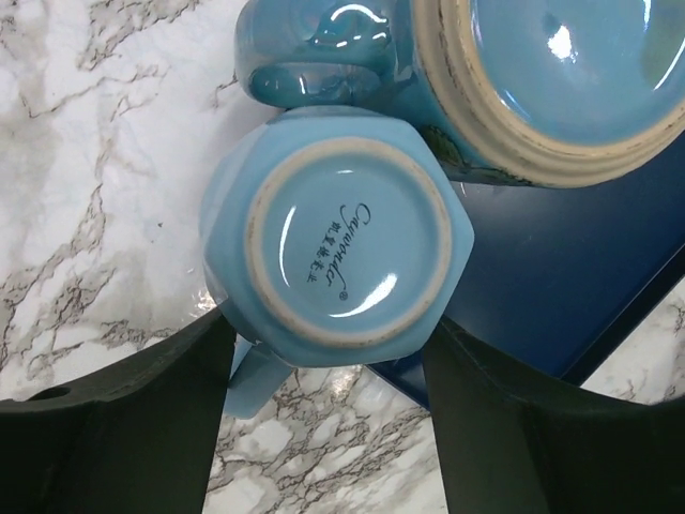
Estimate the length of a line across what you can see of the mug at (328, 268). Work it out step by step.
True size ≈ 6.3 cm
Opposite edges: (270, 121), (366, 363)
Size in pixels = √((366 - 270)² + (363 - 121)²) = 260 px
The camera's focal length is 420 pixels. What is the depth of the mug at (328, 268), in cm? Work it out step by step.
Depth = focal length × true size / size in pixels = 420 × 6.3 / 260 = 10.2 cm
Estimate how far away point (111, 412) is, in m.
0.069
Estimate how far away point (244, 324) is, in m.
0.100
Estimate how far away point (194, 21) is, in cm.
18.7
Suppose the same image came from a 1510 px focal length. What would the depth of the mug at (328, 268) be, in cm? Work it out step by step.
Depth = focal length × true size / size in pixels = 1510 × 6.3 / 260 = 36.6 cm
